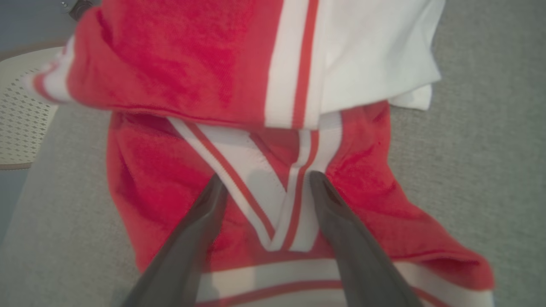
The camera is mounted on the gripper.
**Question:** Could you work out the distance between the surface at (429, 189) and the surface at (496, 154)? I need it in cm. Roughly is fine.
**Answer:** about 4 cm

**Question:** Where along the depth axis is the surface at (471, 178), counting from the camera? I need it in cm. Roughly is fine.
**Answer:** about 10 cm

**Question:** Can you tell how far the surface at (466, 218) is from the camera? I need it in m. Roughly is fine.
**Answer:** about 0.10 m

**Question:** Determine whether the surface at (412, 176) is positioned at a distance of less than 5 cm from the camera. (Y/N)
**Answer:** N

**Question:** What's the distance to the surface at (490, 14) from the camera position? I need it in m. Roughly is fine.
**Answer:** about 0.13 m

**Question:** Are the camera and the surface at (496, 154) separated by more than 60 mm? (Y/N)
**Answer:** Y

